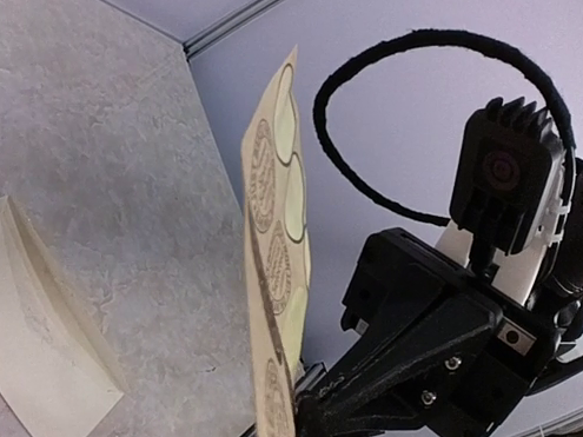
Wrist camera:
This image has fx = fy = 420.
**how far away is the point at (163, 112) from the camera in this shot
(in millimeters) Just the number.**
644

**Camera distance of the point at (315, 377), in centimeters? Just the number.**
73.8

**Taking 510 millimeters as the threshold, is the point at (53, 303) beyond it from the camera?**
No.

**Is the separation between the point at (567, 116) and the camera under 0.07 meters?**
No.

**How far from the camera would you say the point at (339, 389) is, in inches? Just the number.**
4.8

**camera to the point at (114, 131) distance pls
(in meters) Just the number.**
0.513

